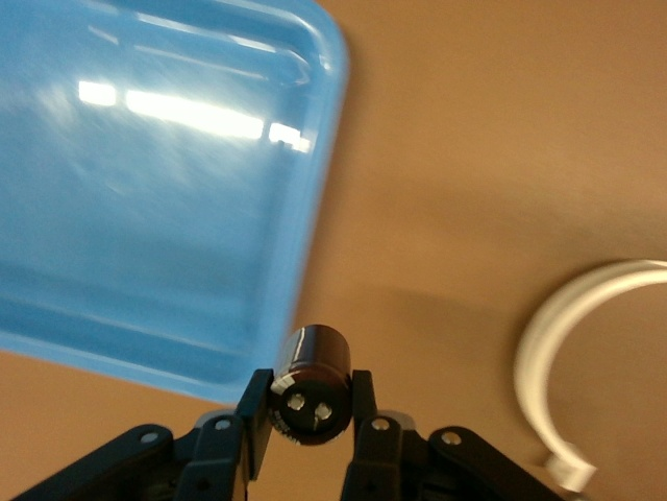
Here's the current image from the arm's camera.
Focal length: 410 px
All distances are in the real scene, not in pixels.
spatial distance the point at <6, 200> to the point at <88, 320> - 10.3 cm.
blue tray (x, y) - <157, 209>
